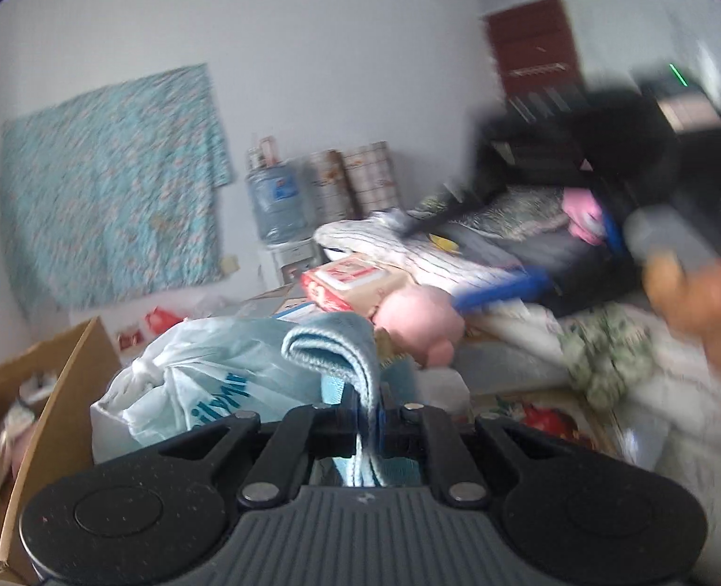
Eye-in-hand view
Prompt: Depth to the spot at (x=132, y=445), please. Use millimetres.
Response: 182 mm.

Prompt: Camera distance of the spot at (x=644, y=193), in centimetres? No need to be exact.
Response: 11 cm.

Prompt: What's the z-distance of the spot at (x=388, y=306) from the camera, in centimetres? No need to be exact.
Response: 37 cm.

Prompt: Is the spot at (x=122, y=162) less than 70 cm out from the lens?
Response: No.

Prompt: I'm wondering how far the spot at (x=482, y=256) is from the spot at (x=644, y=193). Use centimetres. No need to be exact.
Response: 36 cm.

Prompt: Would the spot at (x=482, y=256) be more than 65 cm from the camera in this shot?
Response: No.

